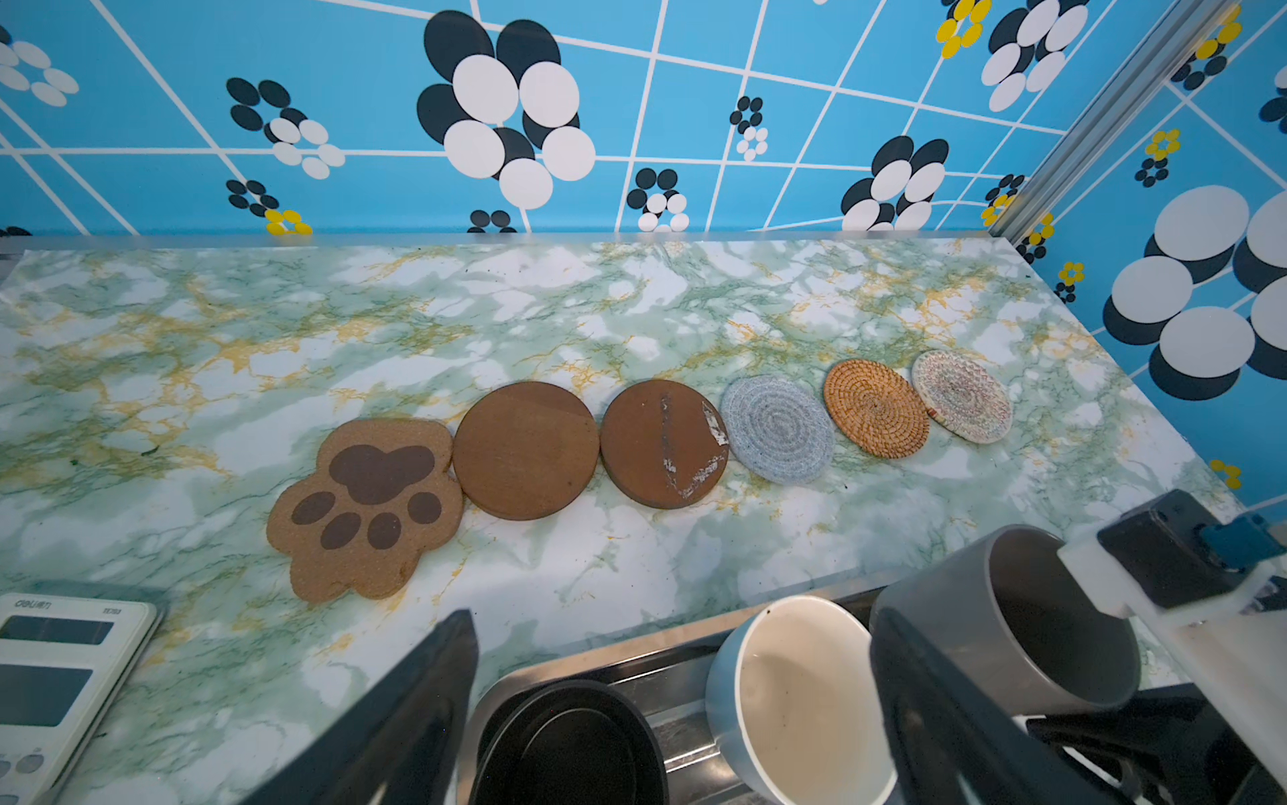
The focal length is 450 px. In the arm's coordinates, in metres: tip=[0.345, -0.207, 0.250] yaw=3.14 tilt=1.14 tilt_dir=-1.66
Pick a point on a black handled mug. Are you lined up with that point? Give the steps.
Black handled mug: pixel (567, 745)
Going straight down, the gripper lands at: (608, 698)
Gap right in the picture ≈ -0.015 m
Gap up in the picture ≈ -0.015 m
Picture right, in the arm's axes = (cos(yaw), sin(yaw)) = (cos(3.14), sin(3.14)) = (-1.000, 0.002)
Picture up, in the arm's axes = (-sin(yaw), cos(yaw)) = (-0.002, -1.000)
Move = gap right × picture right + gap up × picture up = -0.015 × (-1.000, 0.002) + (-0.015) × (-0.002, -1.000) = (0.015, 0.015) m
Goal = tip + move = (0.345, -0.207) + (0.015, 0.015) = (0.360, -0.192) m
Length of the move = √(0.015² + 0.015²) = 0.021 m
Lined up (within 0.02 m)? 0.021 ≥ 0.02, so no
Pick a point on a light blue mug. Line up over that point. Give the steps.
Light blue mug: pixel (793, 696)
Going straight down, the gripper lands at: (608, 698)
Gap right in the picture ≈ 0.122 m
Gap up in the picture ≈ 0.007 m
Picture right, in the arm's axes = (cos(yaw), sin(yaw)) = (cos(3.14), sin(3.14)) = (-1.000, 0.002)
Picture up, in the arm's axes = (-sin(yaw), cos(yaw)) = (-0.002, -1.000)
Move = gap right × picture right + gap up × picture up = 0.122 × (-1.000, 0.002) + 0.007 × (-0.002, -1.000) = (-0.122, -0.007) m
Goal = tip + move = (0.345, -0.207) + (-0.122, -0.007) = (0.223, -0.214) m
Length of the move = √((-0.122)² + (-0.007)²) = 0.122 m
Lined up before moving (within 0.02 m)? 0.122 ≥ 0.02, so no
